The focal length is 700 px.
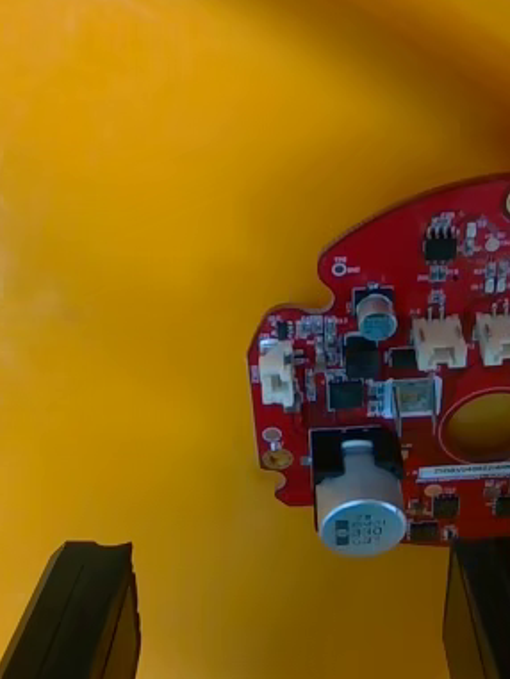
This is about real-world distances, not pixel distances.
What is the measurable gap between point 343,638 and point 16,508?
0.274 ft

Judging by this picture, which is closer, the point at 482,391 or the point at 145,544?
the point at 482,391

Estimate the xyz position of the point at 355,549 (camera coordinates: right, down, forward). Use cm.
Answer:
(1.8, 3.7, 13.2)

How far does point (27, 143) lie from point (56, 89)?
0.036ft

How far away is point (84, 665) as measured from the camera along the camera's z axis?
8.7 cm

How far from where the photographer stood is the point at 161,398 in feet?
0.48

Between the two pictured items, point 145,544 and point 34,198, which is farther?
point 145,544

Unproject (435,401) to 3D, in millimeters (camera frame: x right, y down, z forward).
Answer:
(34, 11, 132)

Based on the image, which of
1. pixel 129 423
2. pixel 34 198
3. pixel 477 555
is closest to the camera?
pixel 477 555

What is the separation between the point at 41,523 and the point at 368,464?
0.252 feet

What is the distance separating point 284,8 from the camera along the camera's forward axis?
0.10 meters

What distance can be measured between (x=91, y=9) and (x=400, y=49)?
5.0cm

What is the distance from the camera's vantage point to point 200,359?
0.459ft

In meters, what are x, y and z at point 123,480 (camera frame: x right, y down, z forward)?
(-0.028, 0.029, 0.157)

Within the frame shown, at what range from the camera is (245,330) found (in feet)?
0.45

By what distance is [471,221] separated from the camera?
10.7 centimetres

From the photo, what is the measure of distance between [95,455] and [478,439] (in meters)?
0.08

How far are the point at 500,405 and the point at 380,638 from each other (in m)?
0.08

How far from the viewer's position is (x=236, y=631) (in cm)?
18.0

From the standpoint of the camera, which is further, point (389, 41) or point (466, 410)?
point (466, 410)

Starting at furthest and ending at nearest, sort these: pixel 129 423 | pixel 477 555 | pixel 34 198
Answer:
1. pixel 129 423
2. pixel 34 198
3. pixel 477 555

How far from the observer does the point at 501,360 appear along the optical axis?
0.408ft

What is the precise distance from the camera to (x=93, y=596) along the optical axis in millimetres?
97
